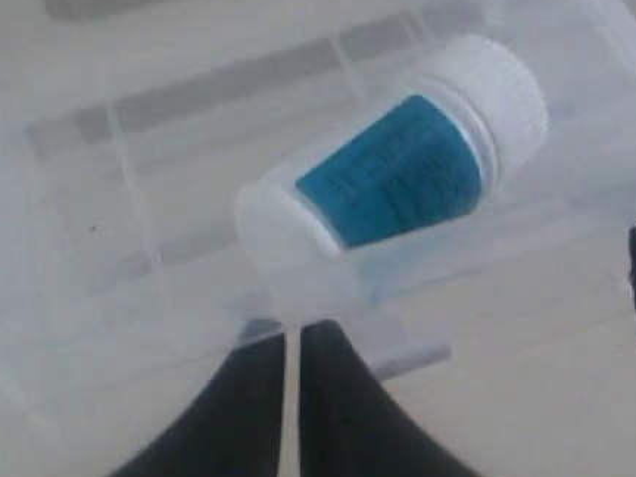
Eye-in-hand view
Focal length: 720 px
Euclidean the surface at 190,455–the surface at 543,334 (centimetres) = 29.5
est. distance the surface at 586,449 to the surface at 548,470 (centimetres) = 2.0
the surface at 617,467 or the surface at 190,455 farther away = surface at 617,467
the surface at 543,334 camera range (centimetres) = 34.4
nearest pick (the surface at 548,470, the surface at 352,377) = surface at 352,377
